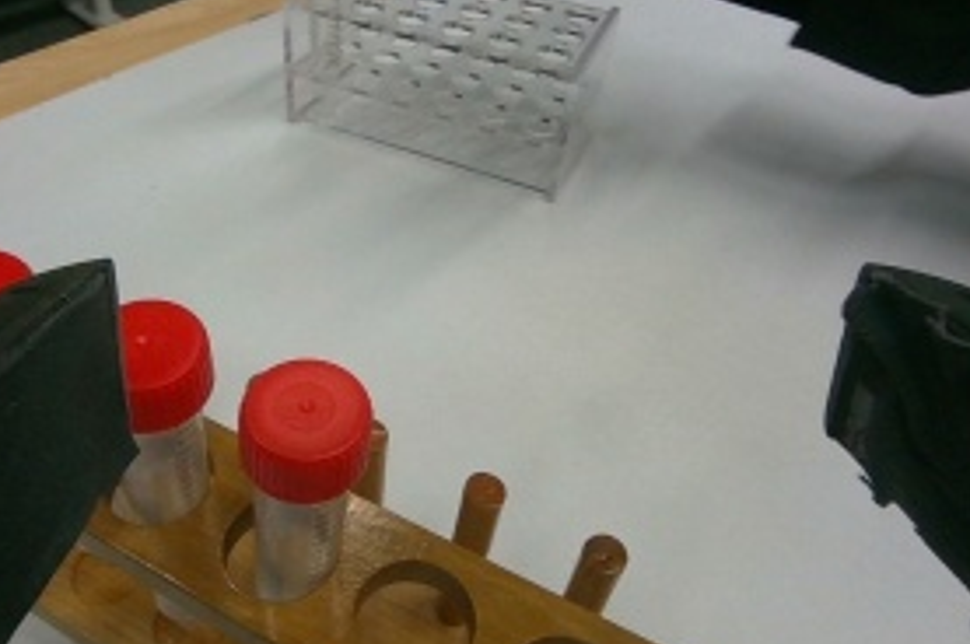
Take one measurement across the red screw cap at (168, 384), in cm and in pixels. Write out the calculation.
Physical span: about 2.1 cm
Edges: (163, 303), (172, 429)
Span in the image = sqrt((172 - 163)^2 + (429 - 303)^2) = 126 px
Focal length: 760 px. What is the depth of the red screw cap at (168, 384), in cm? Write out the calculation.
Depth = focal length * physical span / span in the image = 760 * 2.1 / 126 = 12.7 cm
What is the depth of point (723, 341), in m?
0.32
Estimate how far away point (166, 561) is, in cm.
14.5
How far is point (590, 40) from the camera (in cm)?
36.4
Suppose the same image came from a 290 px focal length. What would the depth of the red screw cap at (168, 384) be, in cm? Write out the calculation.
Depth = focal length * physical span / span in the image = 290 * 2.1 / 126 = 4.8 cm
